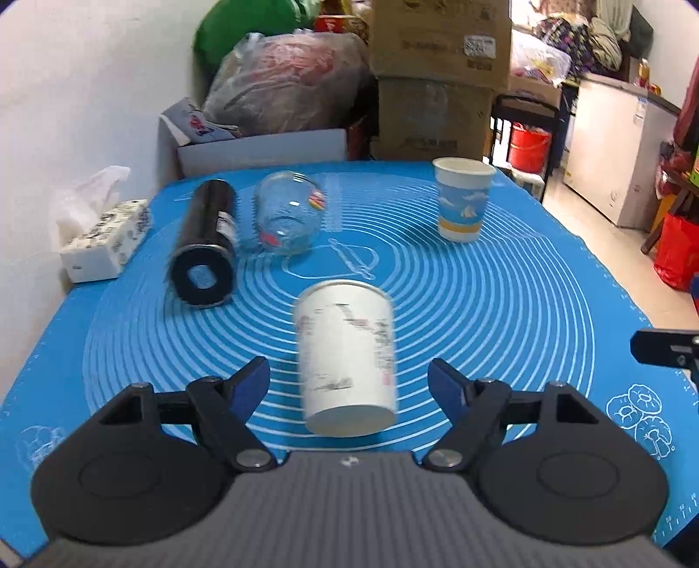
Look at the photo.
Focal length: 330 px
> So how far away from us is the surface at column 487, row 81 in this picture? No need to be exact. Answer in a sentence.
In camera coordinates, the surface at column 487, row 81 has a depth of 48 centimetres.
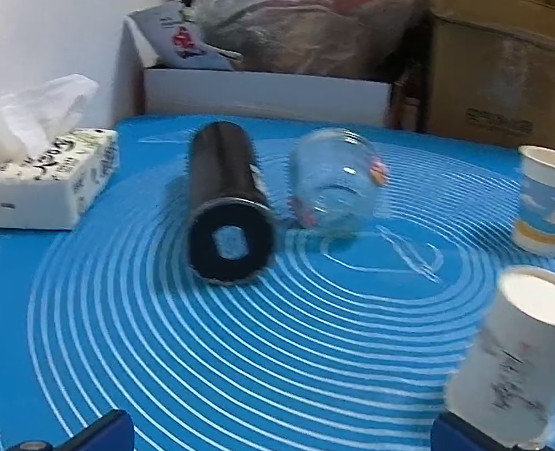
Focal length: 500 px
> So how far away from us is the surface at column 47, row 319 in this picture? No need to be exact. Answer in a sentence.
In camera coordinates, the surface at column 47, row 319 has a depth of 31 centimetres.
